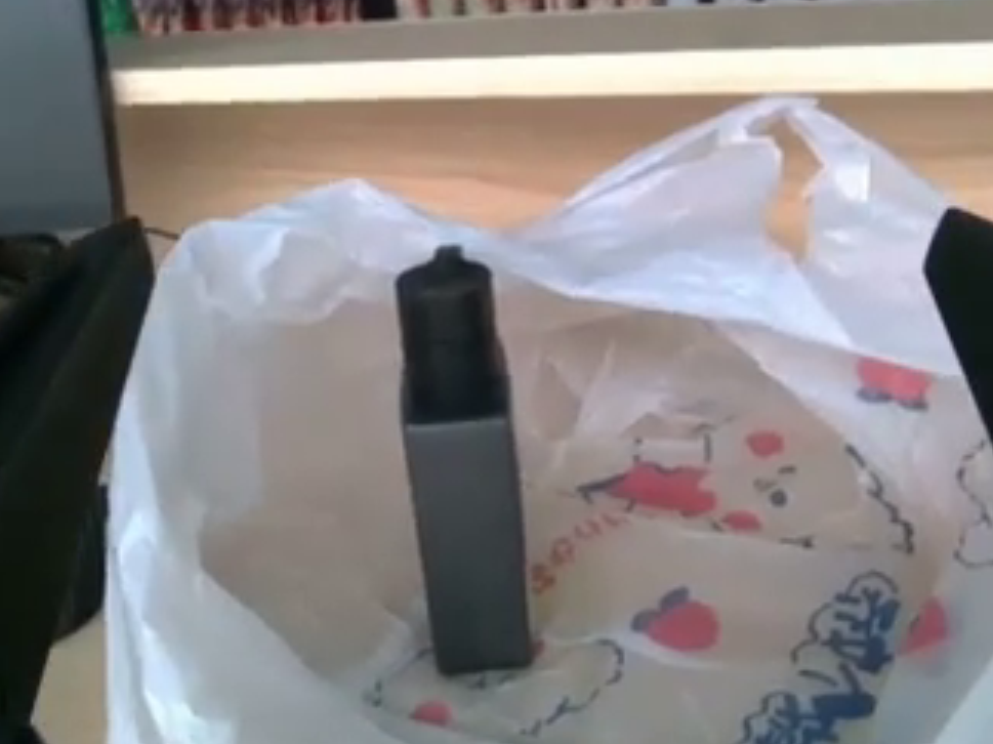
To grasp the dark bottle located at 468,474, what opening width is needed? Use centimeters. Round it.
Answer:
3 cm
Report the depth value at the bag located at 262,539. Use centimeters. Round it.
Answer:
39 cm
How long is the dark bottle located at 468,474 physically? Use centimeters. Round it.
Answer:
14 cm
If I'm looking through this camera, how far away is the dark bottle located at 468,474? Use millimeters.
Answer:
310 mm
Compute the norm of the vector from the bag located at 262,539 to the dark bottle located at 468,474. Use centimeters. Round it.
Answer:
12 cm
